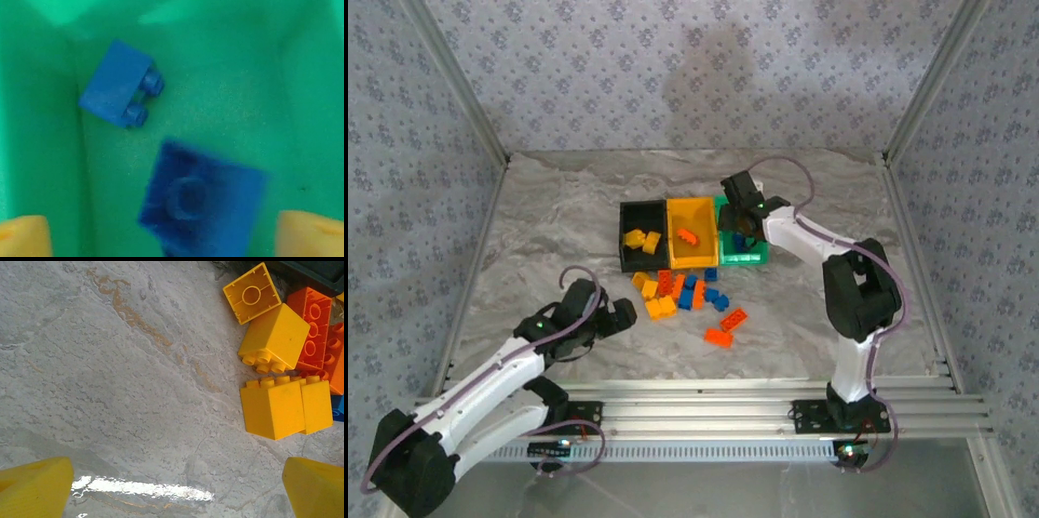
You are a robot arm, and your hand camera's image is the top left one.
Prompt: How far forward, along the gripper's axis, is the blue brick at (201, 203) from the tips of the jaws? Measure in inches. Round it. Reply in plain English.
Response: Along the gripper's pointing direction, the blue brick at (201, 203) lies ahead of the fingertips by 2in.

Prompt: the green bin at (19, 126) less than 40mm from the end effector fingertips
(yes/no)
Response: no

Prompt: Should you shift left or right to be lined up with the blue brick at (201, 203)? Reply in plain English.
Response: Aligning the TCP with the blue brick at (201, 203) requires a shift to the right.

